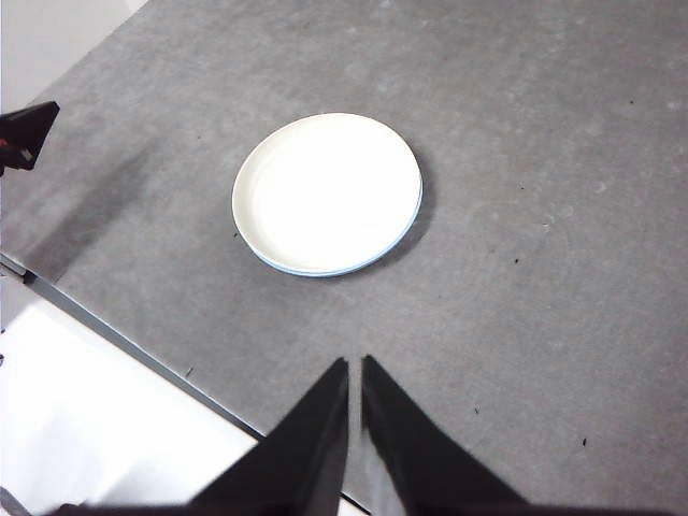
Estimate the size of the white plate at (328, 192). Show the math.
True size ≈ 19.8 cm
Edge pixels: (243, 236), (410, 153)
Size in the image = √((410 - 243)² + (236 - 153)²) = 186 px
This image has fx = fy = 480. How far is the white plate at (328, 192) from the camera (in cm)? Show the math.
Distance = focal length × true size / size in the image = 480 × 19.8 / 186 = 51.1 cm
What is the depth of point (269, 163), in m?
0.57
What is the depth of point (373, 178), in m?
0.53
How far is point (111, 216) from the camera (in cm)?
59.3
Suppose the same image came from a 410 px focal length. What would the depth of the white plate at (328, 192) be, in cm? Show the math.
Distance = focal length × true size / size in the image = 410 × 19.8 / 186 = 43.6 cm
